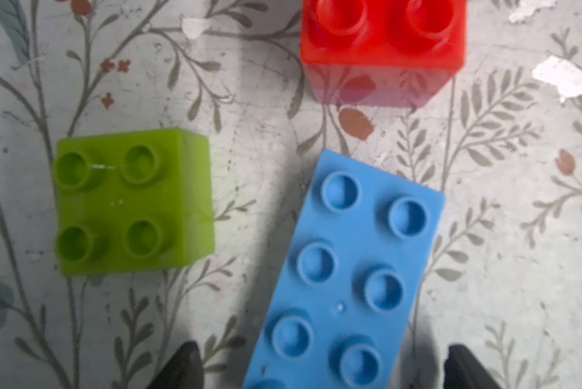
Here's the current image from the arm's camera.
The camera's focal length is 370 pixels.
**Should the green brick at (x=132, y=204) be slid right or left to be centred horizontally, assuming the camera doesn't move?**
right

**With the wrist camera held in place, toward which side should the red brick at (x=382, y=22) be moved to centre it horizontally in the image?**
left

